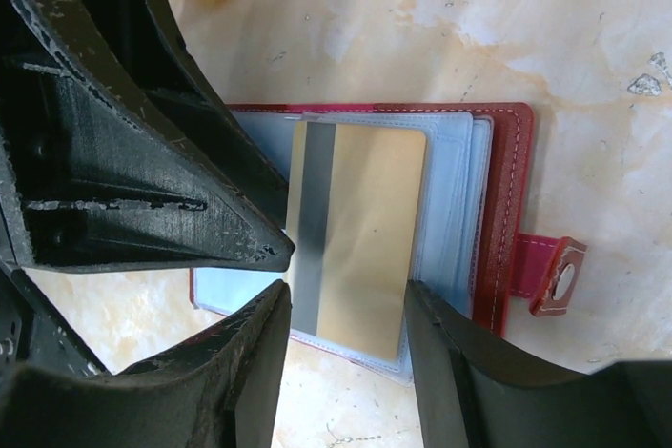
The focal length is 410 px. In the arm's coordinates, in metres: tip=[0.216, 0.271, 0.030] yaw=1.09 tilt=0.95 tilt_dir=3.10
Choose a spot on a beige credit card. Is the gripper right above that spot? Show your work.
Beige credit card: at (356, 162)
Spot straight below the gripper: (365, 283)
Error right in the image ~ -0.003 m
Error up in the image ~ 0.046 m
Image right, in the arm's axes = (cos(yaw), sin(yaw)) = (cos(1.09), sin(1.09)) = (0.462, 0.887)
Image up, in the arm's axes = (-sin(yaw), cos(yaw)) = (-0.887, 0.462)
Move = error right * image right + error up * image up = -0.003 * (0.462, 0.887) + 0.046 * (-0.887, 0.462) = (-0.042, 0.019) m
Goal = tip + move = (0.216, 0.271) + (-0.042, 0.019) = (0.174, 0.290) m
Distance to move = sqrt((-0.042)**2 + 0.019**2) = 0.046 m
Lined up (within 0.02 m)? 0.046 >= 0.02, so no
